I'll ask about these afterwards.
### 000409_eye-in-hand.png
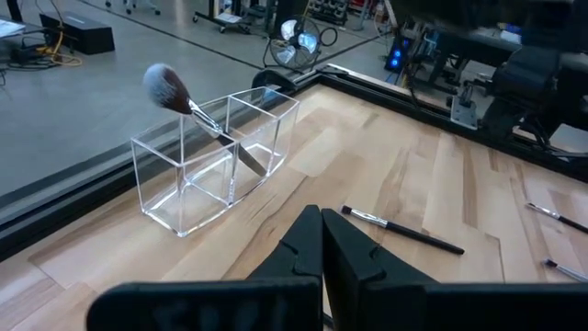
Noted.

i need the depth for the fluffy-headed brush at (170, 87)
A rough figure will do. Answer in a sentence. The fluffy-headed brush at (170, 87) has a depth from the camera of 23 centimeters.
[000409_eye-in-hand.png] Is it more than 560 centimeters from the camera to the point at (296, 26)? No.
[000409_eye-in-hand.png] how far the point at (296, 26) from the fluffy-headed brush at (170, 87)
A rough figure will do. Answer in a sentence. The 3D distance between the point at (296, 26) and the fluffy-headed brush at (170, 87) comes to 309 centimeters.
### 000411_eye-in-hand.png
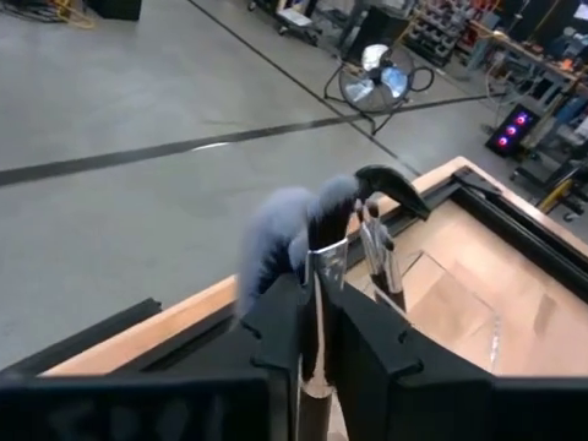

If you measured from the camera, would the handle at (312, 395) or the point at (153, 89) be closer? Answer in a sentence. Depth-wise, of the handle at (312, 395) and the point at (153, 89), the nearer is the handle at (312, 395).
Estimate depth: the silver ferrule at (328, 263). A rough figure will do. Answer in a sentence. Looking through the camera, the silver ferrule at (328, 263) is about 10 centimeters away.
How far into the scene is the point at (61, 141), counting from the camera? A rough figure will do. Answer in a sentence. The point at (61, 141) sits 152 centimeters from the camera.
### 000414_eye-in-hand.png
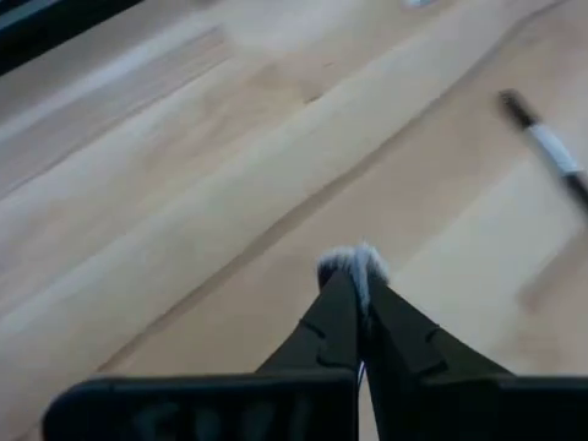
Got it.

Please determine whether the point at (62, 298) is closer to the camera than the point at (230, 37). Yes.
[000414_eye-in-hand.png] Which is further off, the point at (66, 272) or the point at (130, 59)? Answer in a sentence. Of the point at (66, 272) and the point at (130, 59), the more remote from the camera is the point at (130, 59).
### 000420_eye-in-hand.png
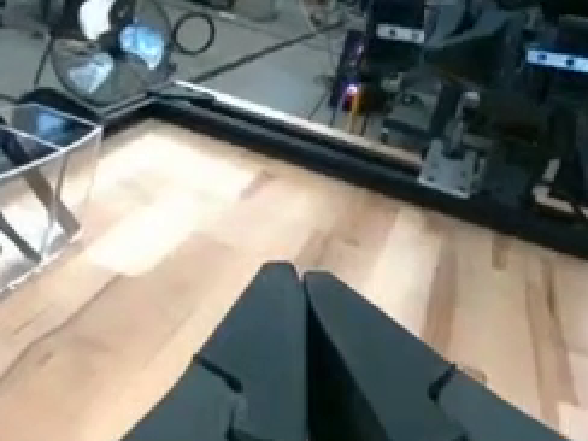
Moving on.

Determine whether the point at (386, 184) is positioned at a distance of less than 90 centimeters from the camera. Yes.
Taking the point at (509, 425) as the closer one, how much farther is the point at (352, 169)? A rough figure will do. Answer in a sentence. The offset in depth of the point at (352, 169) relative to the point at (509, 425) is 52 centimeters.
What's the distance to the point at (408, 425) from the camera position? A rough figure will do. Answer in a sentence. Seen from the camera, the point at (408, 425) lies at a depth of 7 centimeters.
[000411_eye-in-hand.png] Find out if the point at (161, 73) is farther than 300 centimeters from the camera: No.
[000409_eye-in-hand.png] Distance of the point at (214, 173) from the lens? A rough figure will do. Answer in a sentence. The depth of the point at (214, 173) is 33 centimeters.
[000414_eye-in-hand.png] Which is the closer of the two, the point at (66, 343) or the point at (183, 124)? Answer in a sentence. Of the point at (66, 343) and the point at (183, 124), the shallower in depth is the point at (66, 343).
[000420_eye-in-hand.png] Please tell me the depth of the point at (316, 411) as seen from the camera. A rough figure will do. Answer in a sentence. The point at (316, 411) is at a depth of 9 centimeters.
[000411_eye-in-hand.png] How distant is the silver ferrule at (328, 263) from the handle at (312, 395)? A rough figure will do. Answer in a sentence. distance from the handle at (312, 395) to the silver ferrule at (328, 263) is roughly 3 centimeters
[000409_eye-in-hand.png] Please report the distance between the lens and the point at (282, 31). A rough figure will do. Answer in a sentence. The point at (282, 31) lies at roughly 301 centimeters from the camera.
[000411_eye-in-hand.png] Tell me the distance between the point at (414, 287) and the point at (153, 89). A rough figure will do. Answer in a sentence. The direct distance between the point at (414, 287) and the point at (153, 89) works out to 209 centimeters.
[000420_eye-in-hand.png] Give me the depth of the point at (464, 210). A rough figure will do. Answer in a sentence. From the lens, the point at (464, 210) is about 61 centimeters away.
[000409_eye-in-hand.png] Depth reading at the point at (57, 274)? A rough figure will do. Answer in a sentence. The scene depth at the point at (57, 274) is 21 centimeters.
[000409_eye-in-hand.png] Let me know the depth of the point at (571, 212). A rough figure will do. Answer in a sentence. The range from the camera to the point at (571, 212) is 42 centimeters.
